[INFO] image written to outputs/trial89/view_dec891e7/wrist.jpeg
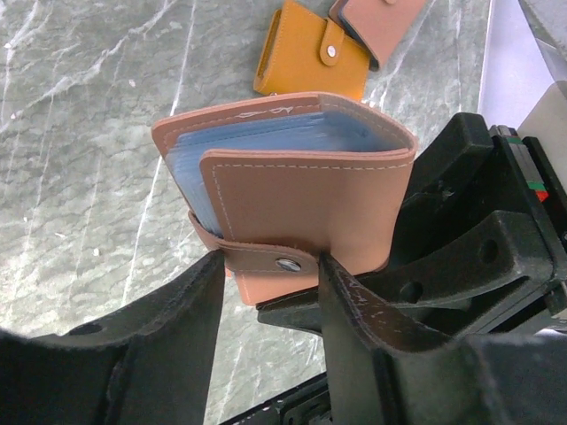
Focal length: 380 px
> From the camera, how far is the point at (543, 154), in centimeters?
13.6 cm
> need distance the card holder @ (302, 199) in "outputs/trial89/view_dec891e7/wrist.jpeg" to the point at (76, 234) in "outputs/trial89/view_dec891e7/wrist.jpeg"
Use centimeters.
23.4 cm
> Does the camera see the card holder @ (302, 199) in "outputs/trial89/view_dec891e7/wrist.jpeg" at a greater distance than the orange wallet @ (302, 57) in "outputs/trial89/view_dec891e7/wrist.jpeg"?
no
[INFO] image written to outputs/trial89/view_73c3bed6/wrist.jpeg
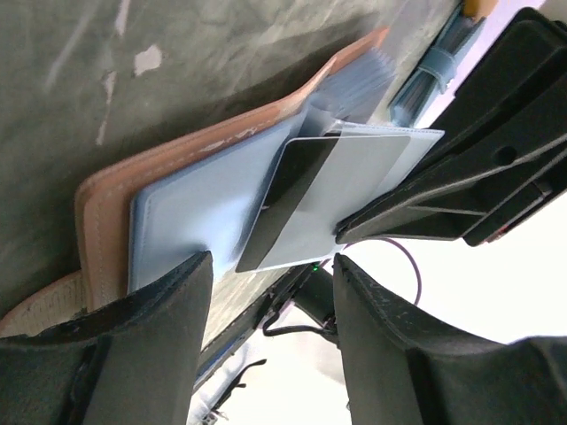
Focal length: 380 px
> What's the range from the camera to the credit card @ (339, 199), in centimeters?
16.6 cm
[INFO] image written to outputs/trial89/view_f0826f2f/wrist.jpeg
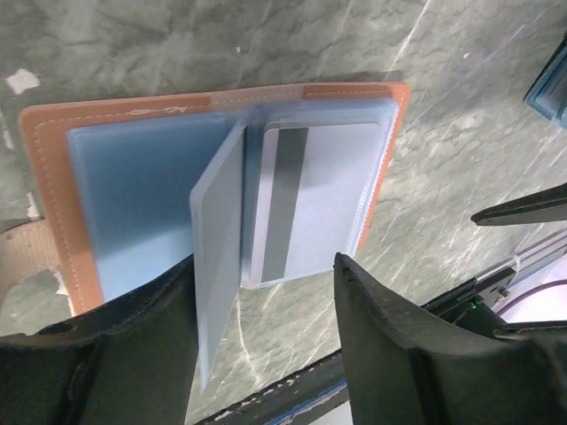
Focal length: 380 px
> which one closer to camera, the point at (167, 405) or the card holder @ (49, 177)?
the point at (167, 405)
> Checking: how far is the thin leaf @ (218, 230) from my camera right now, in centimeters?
12.9 cm
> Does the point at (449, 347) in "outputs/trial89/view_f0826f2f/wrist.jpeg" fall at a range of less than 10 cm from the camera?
yes
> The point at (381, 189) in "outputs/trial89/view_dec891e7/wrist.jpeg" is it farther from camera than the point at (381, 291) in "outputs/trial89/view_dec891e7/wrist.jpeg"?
no
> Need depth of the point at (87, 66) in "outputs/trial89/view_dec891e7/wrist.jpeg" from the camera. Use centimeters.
26.3 cm
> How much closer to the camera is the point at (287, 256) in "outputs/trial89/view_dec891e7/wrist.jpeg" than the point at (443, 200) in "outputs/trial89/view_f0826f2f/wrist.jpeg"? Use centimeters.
14.2 cm
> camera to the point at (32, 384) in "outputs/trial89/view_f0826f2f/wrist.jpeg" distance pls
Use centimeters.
4.9 cm
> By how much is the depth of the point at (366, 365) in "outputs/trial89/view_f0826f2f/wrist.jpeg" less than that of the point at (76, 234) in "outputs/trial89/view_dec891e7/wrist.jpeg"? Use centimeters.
19.9 cm
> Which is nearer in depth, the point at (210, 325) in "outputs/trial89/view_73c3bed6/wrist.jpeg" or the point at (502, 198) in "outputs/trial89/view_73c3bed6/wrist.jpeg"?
the point at (502, 198) in "outputs/trial89/view_73c3bed6/wrist.jpeg"
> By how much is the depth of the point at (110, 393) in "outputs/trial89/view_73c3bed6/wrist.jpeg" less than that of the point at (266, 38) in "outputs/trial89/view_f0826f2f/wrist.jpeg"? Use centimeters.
7.6 cm
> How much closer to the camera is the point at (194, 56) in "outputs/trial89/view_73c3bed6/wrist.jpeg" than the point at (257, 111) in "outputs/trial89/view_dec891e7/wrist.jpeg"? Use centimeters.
2.0 cm
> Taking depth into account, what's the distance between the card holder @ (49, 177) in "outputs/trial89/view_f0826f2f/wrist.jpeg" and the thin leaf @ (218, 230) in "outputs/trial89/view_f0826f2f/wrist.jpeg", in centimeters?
5.8 cm
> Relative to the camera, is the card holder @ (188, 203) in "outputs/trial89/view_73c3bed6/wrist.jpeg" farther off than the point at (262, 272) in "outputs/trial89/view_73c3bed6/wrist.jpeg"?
no
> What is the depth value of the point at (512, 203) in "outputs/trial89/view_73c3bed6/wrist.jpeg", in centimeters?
18.8 cm
